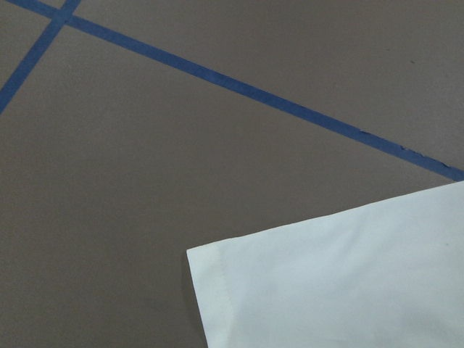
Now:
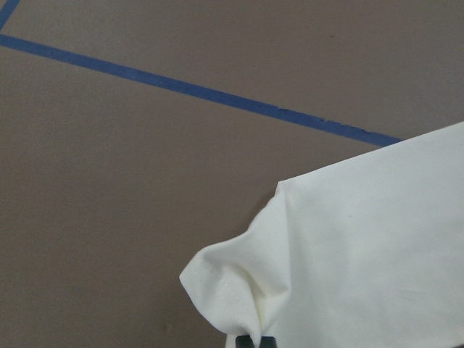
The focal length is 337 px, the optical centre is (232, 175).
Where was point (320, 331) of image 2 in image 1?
out of view
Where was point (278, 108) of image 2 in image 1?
[359, 130]
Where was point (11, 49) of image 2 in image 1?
[85, 33]
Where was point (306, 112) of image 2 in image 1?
[387, 137]
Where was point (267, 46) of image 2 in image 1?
[349, 65]
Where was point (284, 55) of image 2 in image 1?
[367, 76]
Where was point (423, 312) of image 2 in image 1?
out of view
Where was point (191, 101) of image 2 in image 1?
[270, 112]
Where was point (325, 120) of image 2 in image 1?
[405, 149]
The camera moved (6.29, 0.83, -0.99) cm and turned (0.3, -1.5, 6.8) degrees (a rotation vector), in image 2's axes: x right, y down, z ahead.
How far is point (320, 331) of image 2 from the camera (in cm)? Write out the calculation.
Match in image 1: out of view, so can't triangulate
Depth ≈ 21.0 cm
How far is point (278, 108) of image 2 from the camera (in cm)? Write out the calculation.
Match in image 1: (359, 130)
Lens distortion: small
Without the rotation = (359, 130) rotated by (-0.3, 1.5, -6.8) degrees = (363, 116)
Shift in x = 363 − 278 = 85 px
Pixels from centre = 363 − 232 = 131 px
Depth = (focal length × move right − pixels from centre × move ahead) ÷ shift = (337 × 6.29 − 131 × (-0.99)) ÷ 85 = (2119.73 − (-129.69)) ÷ 85 = 2249.42 ÷ 85 = 26.5 cm
